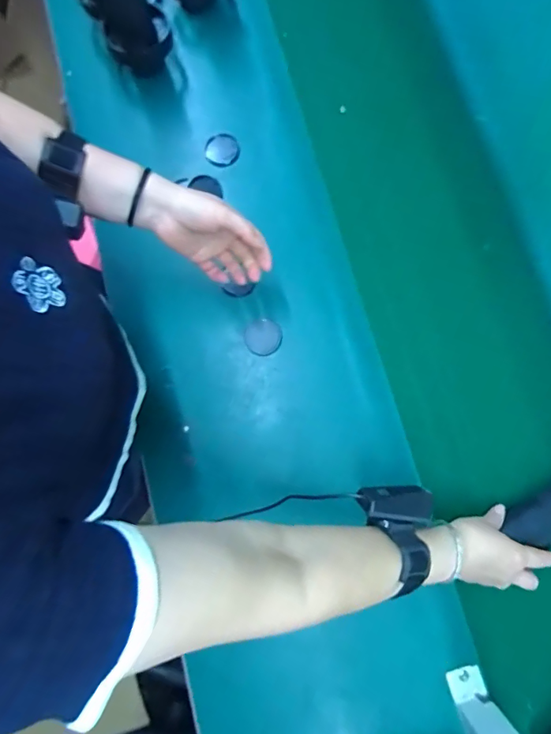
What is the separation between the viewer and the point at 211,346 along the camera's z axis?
2.066 feet

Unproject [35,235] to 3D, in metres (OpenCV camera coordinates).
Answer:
(-0.159, -0.087, 0.300)

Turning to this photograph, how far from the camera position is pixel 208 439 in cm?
60.2

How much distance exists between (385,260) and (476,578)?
1.388ft

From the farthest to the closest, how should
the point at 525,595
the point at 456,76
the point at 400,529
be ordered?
the point at 456,76 → the point at 525,595 → the point at 400,529

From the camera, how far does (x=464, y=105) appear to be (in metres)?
0.678

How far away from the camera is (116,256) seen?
62.1cm

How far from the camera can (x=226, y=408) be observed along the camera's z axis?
2.023ft

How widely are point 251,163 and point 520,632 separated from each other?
72.7 cm

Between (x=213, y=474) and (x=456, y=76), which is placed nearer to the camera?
(x=213, y=474)

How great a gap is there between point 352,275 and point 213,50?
17.48 inches

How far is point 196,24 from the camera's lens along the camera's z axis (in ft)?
2.394

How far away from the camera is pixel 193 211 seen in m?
0.462

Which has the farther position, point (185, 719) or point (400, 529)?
point (185, 719)

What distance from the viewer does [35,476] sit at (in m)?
0.236

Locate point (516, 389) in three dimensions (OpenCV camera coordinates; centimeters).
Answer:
(32.4, 3.0, 60.6)

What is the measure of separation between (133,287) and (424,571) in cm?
49.5

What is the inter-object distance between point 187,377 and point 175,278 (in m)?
0.140

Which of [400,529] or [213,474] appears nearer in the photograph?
[400,529]

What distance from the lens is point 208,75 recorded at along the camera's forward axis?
0.732 meters

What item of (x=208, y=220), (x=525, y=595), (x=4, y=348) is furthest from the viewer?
(x=525, y=595)

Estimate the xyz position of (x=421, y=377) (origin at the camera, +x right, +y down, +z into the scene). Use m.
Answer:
(0.208, 0.015, 0.642)

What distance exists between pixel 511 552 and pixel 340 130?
62.0 cm
